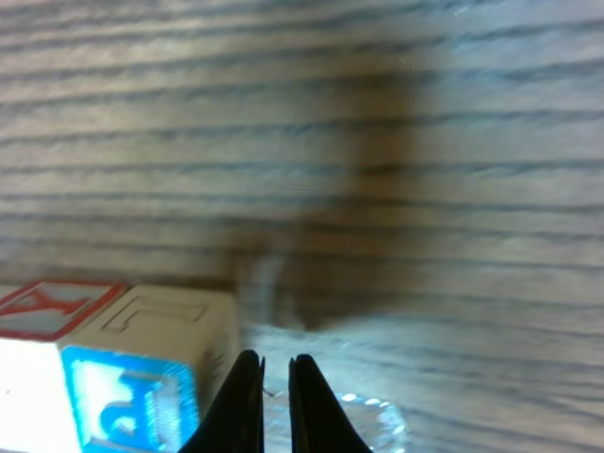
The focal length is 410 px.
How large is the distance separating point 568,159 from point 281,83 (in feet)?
0.207

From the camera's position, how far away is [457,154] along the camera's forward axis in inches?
3.53

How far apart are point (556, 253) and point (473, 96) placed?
0.040 metres

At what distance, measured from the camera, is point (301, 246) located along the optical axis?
0.101 m

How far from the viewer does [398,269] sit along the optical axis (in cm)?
10.0

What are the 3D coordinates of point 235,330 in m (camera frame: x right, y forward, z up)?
(-0.018, 0.109, -0.028)

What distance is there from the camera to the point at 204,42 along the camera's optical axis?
0.295 ft

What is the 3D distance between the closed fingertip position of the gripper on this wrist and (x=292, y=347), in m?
0.016

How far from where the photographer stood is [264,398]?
11.7 centimetres

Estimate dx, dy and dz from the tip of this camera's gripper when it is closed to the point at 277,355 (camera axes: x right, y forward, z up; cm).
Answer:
(-0.4, 1.7, -0.1)

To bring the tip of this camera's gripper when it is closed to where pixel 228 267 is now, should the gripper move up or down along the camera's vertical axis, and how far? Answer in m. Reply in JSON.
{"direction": "up", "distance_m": 0.024}

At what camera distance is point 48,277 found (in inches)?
4.54

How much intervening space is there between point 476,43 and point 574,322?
0.223ft

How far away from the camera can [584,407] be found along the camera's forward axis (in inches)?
4.08

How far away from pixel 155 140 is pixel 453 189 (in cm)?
7.1

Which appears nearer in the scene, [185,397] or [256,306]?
[185,397]

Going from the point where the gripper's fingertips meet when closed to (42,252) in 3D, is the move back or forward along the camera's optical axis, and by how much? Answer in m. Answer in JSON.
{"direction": "forward", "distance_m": 0.018}

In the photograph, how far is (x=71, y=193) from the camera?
0.106m

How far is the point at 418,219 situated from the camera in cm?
9.5

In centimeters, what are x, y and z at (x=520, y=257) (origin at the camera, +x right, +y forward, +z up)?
(5.0, 9.5, -0.7)

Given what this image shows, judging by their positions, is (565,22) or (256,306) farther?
(256,306)

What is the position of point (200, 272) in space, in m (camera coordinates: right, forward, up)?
(-0.027, 0.108, -0.012)

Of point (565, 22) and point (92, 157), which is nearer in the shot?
point (565, 22)

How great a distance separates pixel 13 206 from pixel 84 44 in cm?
5.0
